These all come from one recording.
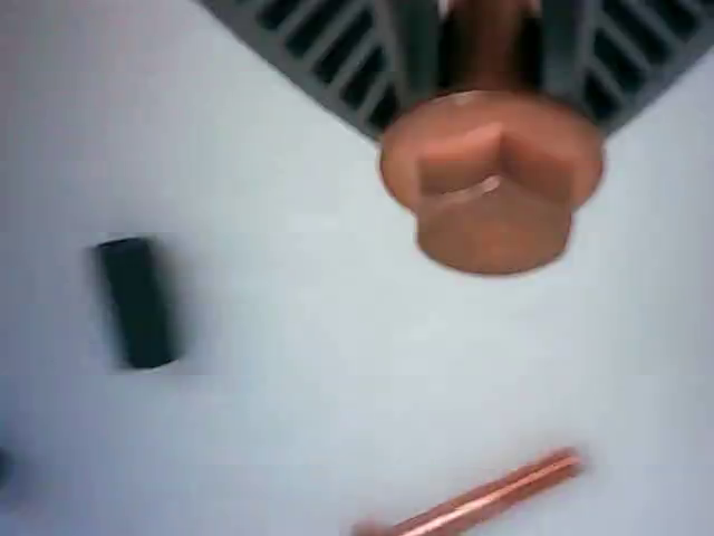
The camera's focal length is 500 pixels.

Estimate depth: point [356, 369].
around 289 millimetres
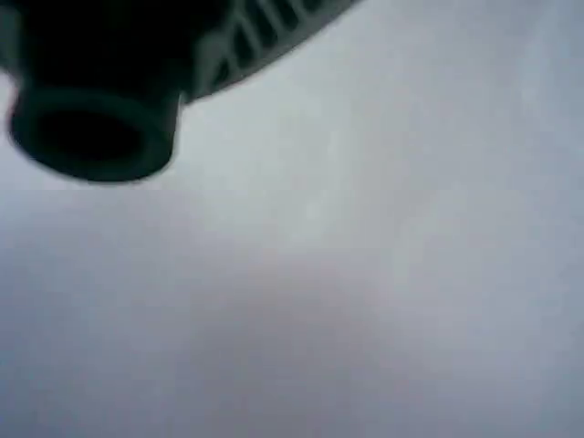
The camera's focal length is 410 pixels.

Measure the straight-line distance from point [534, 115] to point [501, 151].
around 18 millimetres
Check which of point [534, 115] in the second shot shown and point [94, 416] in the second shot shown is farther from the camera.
point [94, 416] in the second shot shown
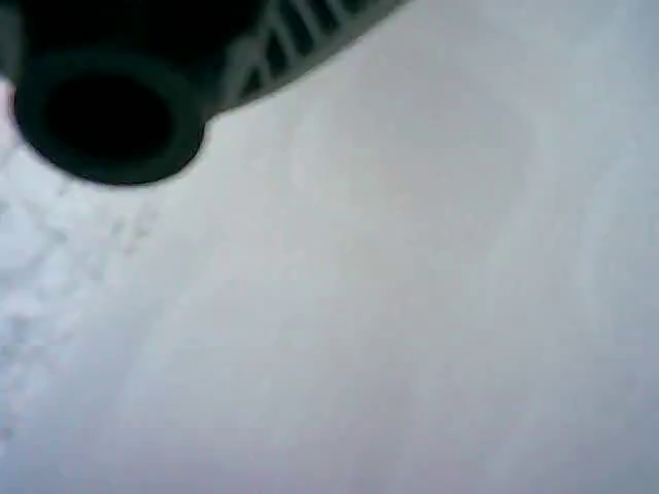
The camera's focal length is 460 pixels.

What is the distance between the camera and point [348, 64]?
around 198 millimetres
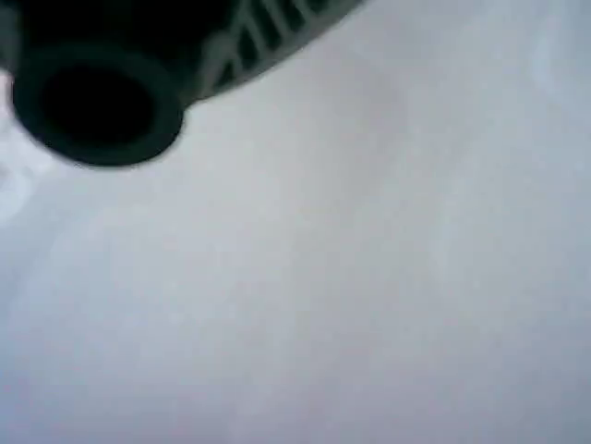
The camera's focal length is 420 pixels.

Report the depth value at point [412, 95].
around 208 millimetres
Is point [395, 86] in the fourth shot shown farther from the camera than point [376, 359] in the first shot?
nope
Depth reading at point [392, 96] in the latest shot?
around 207 millimetres
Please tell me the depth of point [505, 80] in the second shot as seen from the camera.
around 158 millimetres
